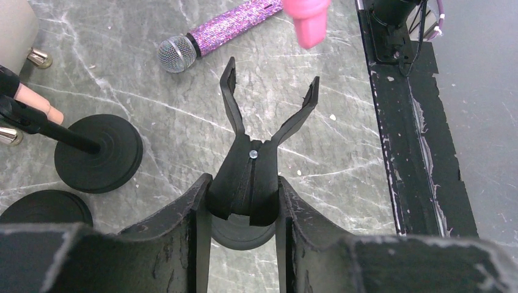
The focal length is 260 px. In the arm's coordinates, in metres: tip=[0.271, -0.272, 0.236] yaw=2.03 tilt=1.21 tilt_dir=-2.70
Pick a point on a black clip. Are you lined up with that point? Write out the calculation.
Black clip: pixel (243, 189)
Where the gripper would land if it went straight down: (247, 179)
Error right in the picture ~ -0.002 m
Error up in the picture ~ -0.011 m
Picture right, in the arm's axes = (cos(yaw), sin(yaw)) = (cos(2.03), sin(2.03)) = (-0.443, 0.896)
Picture up, in the arm's axes = (-sin(yaw), cos(yaw)) = (-0.896, -0.443)
Move = error right * picture right + error up * picture up = -0.002 * (-0.443, 0.896) + (-0.011) * (-0.896, -0.443) = (0.011, 0.003) m
Goal = tip + move = (0.271, -0.272) + (0.011, 0.003) = (0.282, -0.269) m
Distance to move = sqrt(0.011**2 + 0.003**2) = 0.011 m
Lined up (within 0.02 m)? 0.011 < 0.02, so yes
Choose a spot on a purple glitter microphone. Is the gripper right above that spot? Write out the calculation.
Purple glitter microphone: pixel (180, 48)
Where the gripper would land if it went straight down: (247, 179)
Error right in the picture ~ -0.100 m
Error up in the picture ~ 0.224 m
Picture right, in the arm's axes = (cos(yaw), sin(yaw)) = (cos(2.03), sin(2.03)) = (-0.443, 0.896)
Picture up, in the arm's axes = (-sin(yaw), cos(yaw)) = (-0.896, -0.443)
Move = error right * picture right + error up * picture up = -0.100 * (-0.443, 0.896) + 0.224 * (-0.896, -0.443) = (-0.156, -0.189) m
Goal = tip + move = (0.271, -0.272) + (-0.156, -0.189) = (0.115, -0.461) m
Distance to move = sqrt((-0.156)**2 + (-0.189)**2) = 0.245 m
Lined up (within 0.02 m)? 0.245 >= 0.02, so no
